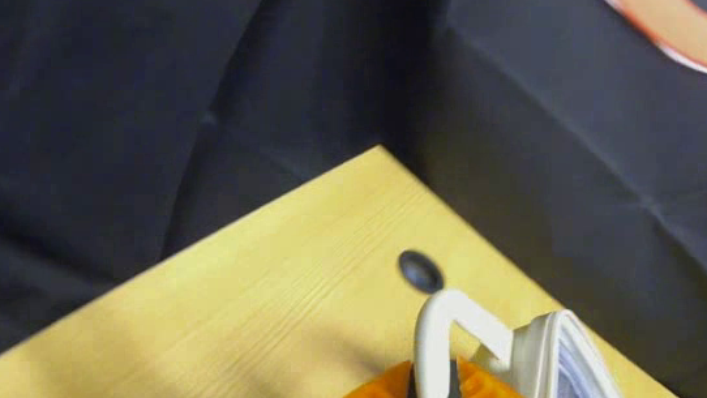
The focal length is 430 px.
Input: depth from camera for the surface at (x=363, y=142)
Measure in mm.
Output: approx. 465 millimeters
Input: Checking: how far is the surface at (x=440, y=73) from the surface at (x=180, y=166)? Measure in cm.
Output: approx. 36.0 centimeters
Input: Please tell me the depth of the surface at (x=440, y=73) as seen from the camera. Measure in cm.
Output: approx. 38.9 centimeters
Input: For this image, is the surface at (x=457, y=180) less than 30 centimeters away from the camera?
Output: no
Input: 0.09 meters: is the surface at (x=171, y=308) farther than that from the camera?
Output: yes
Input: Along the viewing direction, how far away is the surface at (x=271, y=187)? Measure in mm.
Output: approx. 546 millimeters
